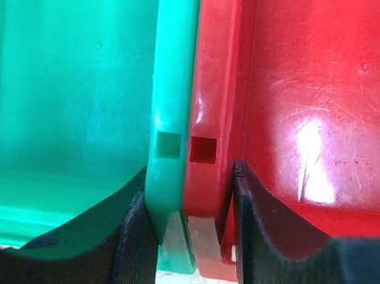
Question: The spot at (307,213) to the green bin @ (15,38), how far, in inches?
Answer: They're about 6.3 inches apart.

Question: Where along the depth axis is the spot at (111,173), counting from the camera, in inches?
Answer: Around 7.6 inches.

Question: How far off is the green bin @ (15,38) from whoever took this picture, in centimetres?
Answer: The depth is 19.4 centimetres.

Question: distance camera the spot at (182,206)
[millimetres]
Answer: Around 108 millimetres.

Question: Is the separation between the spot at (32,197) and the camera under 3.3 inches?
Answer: No.

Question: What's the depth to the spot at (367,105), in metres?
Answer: 0.167 metres from the camera.

